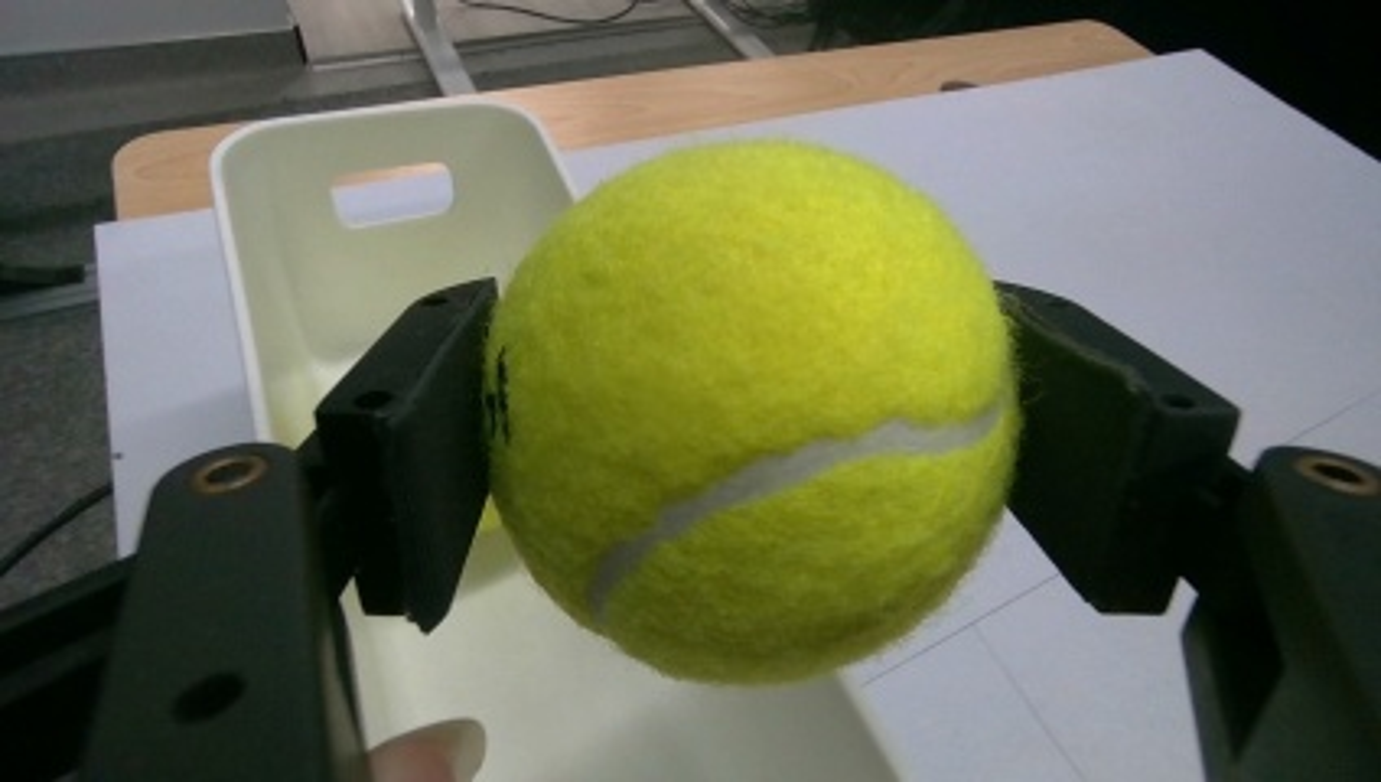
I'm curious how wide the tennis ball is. ~5.4 centimetres
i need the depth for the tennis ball ~5.8 centimetres
